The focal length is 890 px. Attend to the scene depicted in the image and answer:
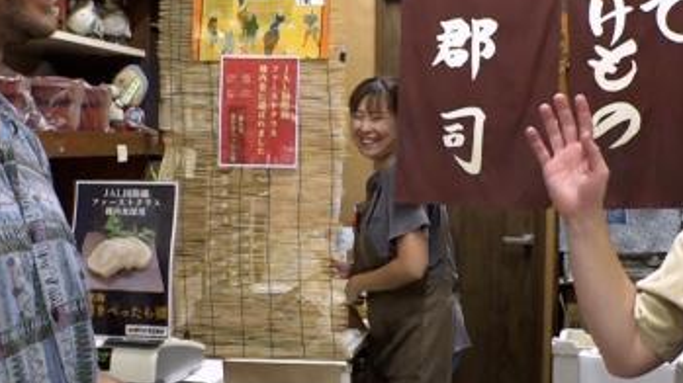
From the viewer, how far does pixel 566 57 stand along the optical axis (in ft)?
6.69

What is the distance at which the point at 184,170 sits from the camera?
8.48ft

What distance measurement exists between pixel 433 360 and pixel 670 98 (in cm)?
161

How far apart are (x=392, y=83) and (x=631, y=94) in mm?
1442

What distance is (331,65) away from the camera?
2.48 m

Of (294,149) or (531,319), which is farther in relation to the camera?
(531,319)

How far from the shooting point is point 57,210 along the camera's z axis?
1228 millimetres

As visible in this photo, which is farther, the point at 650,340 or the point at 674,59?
the point at 674,59

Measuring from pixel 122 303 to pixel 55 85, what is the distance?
812 mm

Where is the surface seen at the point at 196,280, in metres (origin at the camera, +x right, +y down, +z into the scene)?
(-0.41, 0.25, 2.57)

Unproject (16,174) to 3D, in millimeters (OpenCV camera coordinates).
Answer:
(-415, -21, 1172)

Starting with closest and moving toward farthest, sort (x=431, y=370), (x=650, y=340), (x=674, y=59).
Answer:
(x=650, y=340)
(x=674, y=59)
(x=431, y=370)

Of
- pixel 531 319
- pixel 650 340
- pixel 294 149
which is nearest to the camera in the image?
pixel 650 340

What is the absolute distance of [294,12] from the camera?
97.6 inches

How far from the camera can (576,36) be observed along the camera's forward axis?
2.04 meters

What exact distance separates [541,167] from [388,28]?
3.59 m

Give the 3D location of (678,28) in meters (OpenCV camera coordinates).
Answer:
(0.78, -0.38, 2.00)

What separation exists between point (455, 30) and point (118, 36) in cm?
154

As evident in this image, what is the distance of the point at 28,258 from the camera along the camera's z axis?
43.7 inches

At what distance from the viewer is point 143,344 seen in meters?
2.27

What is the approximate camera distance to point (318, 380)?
2.20m

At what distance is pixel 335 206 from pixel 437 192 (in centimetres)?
49

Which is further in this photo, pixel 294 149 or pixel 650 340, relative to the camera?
pixel 294 149
